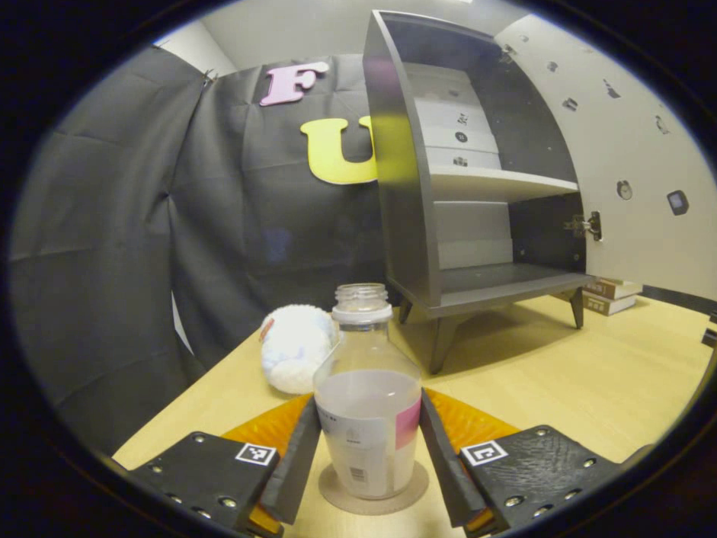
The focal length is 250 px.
Depth-wise, of the spot at pixel column 574, row 248 and the spot at pixel column 372, row 404, the nearer is the spot at pixel column 372, row 404.
Looking through the camera, the spot at pixel column 298, row 189 is about eighty-six centimetres away.
The vector from the spot at pixel column 298, row 189 to the spot at pixel column 372, row 404 has a length of ninety centimetres.
The camera sees the spot at pixel column 526, row 126 at a depth of forty-nine centimetres.
The spot at pixel column 260, row 246 lies at roughly eighty-eight centimetres from the camera.
Along the camera's viewing axis, the spot at pixel column 503, row 302 is thirty-eight centimetres out.
